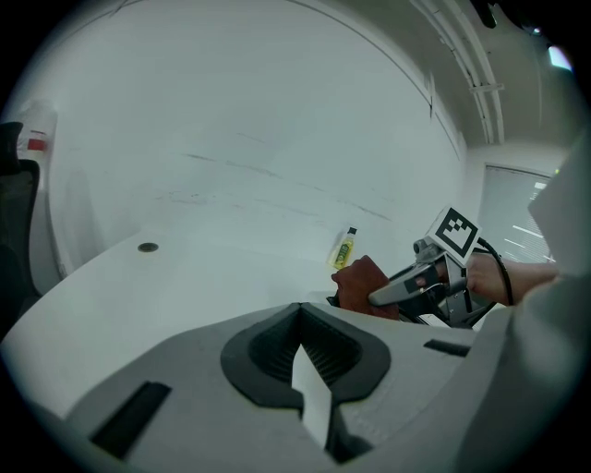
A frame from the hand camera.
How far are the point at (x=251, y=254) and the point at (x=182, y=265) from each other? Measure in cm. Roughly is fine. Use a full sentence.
The point at (x=182, y=265) lies at a distance from the point at (x=251, y=254) of about 25 centimeters.

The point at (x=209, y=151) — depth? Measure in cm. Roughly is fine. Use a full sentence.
In this image, the depth of the point at (x=209, y=151) is roughly 40 centimeters.

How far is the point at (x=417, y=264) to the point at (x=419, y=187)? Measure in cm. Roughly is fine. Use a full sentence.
Measured point to point, the point at (x=417, y=264) and the point at (x=419, y=187) are 100 centimeters apart.

